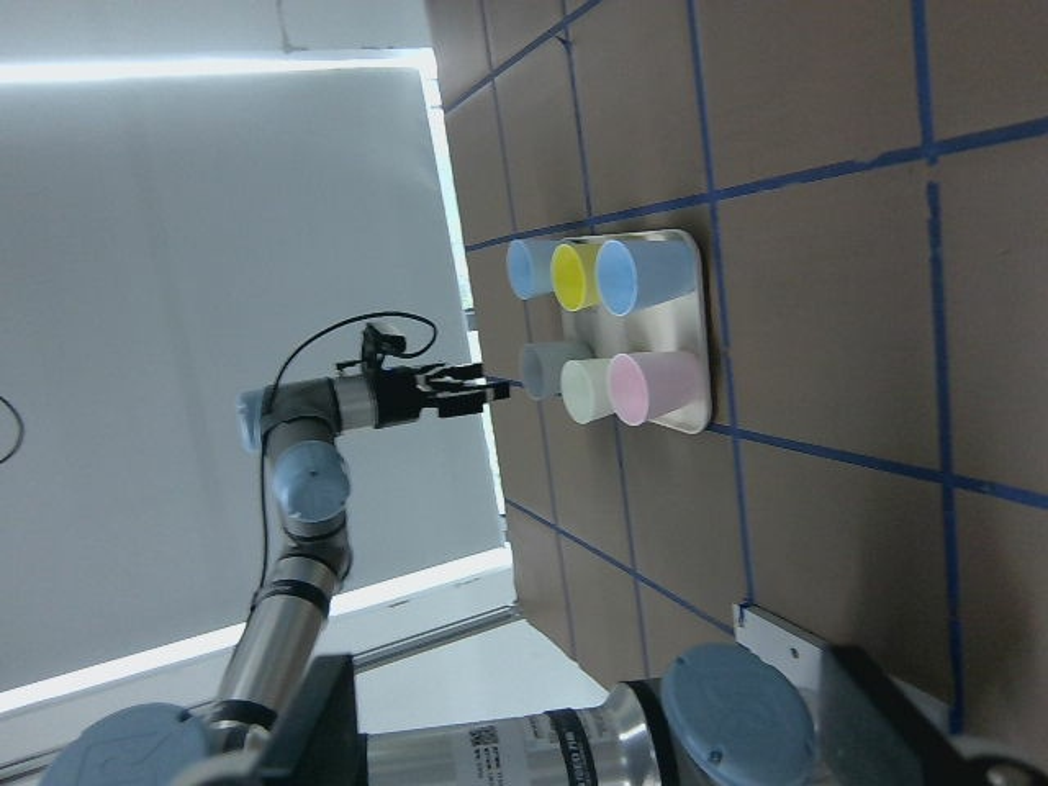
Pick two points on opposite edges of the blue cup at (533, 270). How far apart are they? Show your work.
True span ≈ 7.2 cm
Opposite edges: (533, 239), (533, 297)
Span in pixels = 297 - 239 = 58 px
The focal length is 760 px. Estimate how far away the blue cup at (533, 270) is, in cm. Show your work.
Depth = focal length · true span / span in pixels = 760 · 7.2 / 58 = 94.3 cm
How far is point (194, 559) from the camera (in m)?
2.041
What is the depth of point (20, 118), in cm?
180.0
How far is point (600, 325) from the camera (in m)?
0.994
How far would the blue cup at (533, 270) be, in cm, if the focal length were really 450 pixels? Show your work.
Depth = focal length · true span / span in pixels = 450 · 7.2 / 58 = 55.9 cm
